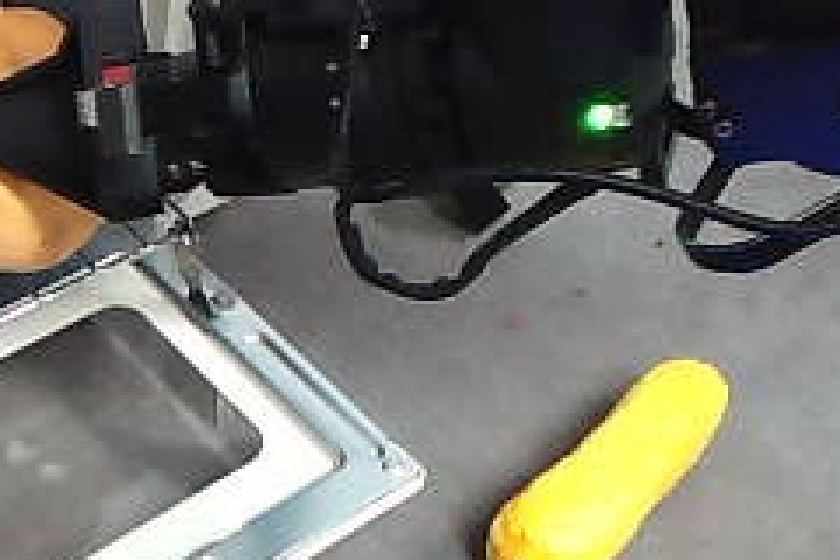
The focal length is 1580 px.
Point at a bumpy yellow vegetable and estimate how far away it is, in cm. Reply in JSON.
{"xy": [558, 533], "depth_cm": 53.5}
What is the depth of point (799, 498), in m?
0.601
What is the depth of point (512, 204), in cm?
68.3
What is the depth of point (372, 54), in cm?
42.6
